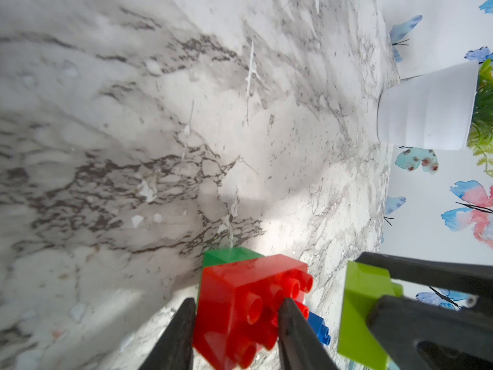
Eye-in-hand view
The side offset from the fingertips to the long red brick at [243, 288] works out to 0.003 m to the right.
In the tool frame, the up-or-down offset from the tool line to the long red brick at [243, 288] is 0.023 m up.
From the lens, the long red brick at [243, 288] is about 0.076 m away.
